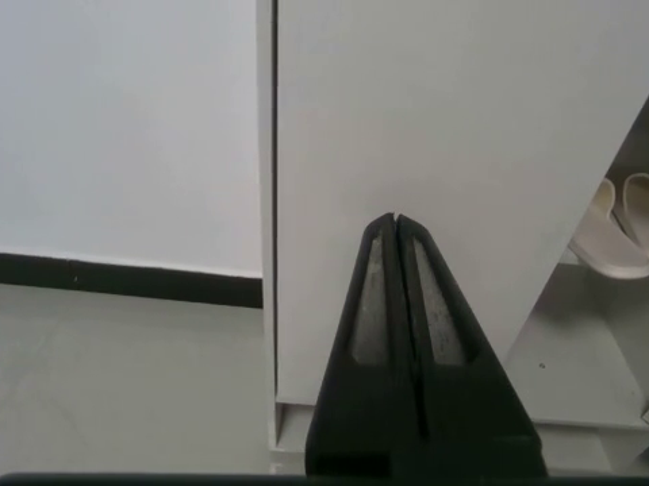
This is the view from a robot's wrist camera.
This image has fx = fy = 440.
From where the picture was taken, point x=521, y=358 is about 54.9 cm away.
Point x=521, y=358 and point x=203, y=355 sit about 44.8 cm from each other.
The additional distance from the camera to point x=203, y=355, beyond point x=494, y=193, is 38.2 cm.
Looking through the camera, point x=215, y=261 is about 69.6 cm away.
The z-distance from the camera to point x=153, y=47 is 50.5 cm.
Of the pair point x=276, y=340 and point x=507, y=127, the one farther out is point x=276, y=340.
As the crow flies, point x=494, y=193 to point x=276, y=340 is 22.9 cm.
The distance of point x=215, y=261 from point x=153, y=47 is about 30.9 cm.
